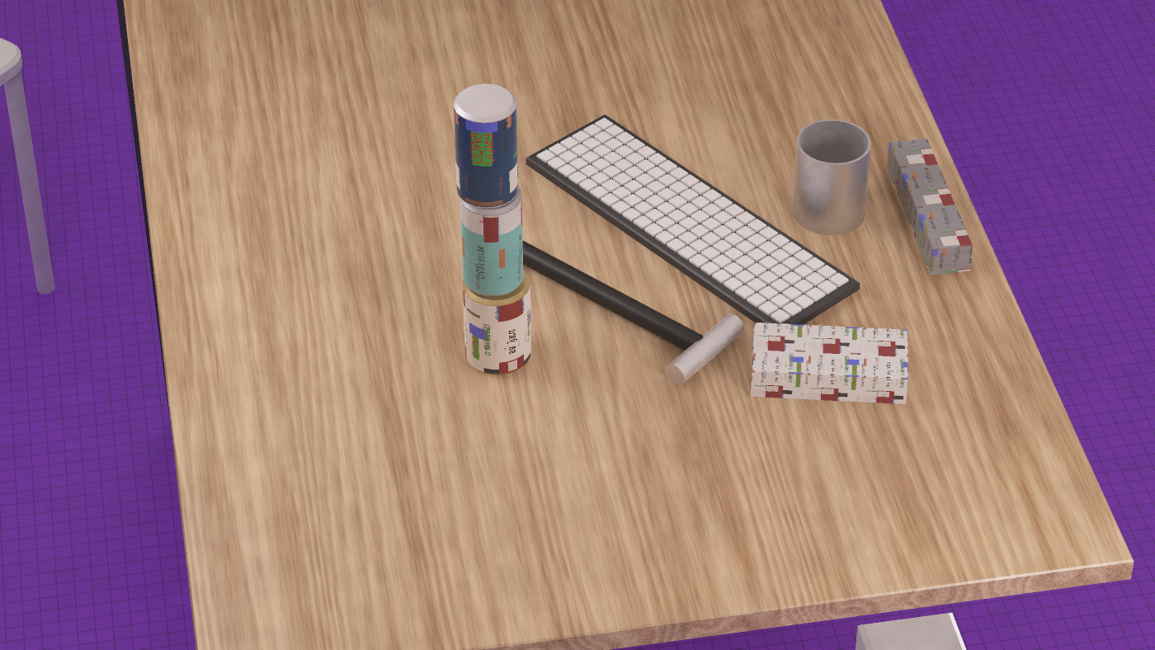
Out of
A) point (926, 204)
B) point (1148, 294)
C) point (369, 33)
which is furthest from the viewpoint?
point (1148, 294)

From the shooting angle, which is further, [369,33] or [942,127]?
[942,127]

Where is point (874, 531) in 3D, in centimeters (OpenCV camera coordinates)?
(31.2, 21.7, 308.5)

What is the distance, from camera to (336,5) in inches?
150.05

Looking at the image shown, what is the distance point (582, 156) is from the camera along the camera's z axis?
354.2 centimetres

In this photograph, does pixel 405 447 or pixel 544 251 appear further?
pixel 544 251

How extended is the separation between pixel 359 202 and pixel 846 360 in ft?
2.12

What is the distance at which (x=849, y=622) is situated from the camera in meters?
4.14

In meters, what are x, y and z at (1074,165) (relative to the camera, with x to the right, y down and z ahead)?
(0.835, -0.268, 4.923)

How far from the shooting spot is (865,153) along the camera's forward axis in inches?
133.89

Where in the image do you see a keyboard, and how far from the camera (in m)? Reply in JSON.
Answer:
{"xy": [692, 224], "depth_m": 3.443}

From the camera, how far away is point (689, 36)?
12.327 feet

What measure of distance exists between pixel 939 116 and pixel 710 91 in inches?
56.40

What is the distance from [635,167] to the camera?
3525mm

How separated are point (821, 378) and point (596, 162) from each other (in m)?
0.47

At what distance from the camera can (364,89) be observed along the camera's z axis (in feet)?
12.05

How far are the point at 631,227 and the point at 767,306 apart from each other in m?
0.21

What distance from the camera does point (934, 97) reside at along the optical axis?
5.07 meters
